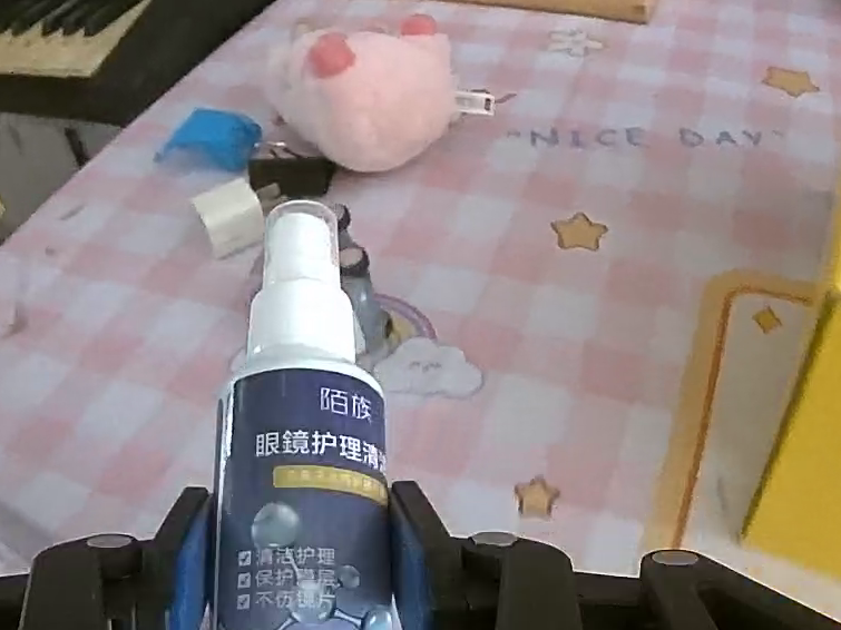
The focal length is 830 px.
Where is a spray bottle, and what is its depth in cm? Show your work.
Pixel: (305, 470)
Opposite edges: (217, 465), (384, 465)
Apparent span = 384 − 217 = 167 px
Actual span ≈ 2.6 cm
Depth = focal length × actual span ÷ apparent span = 830 × 2.6 ÷ 167 = 12.9 cm
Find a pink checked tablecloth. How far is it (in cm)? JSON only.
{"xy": [634, 225], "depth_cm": 36.6}
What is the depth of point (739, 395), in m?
0.287
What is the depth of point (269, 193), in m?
0.426
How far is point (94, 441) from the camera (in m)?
0.337
